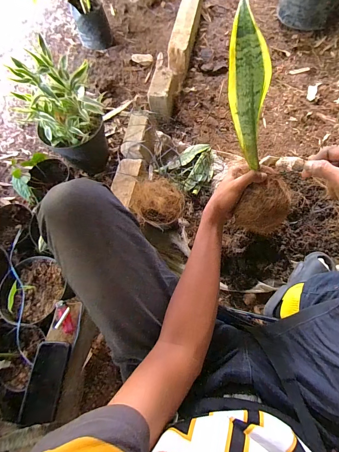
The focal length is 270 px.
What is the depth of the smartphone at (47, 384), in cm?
60.8
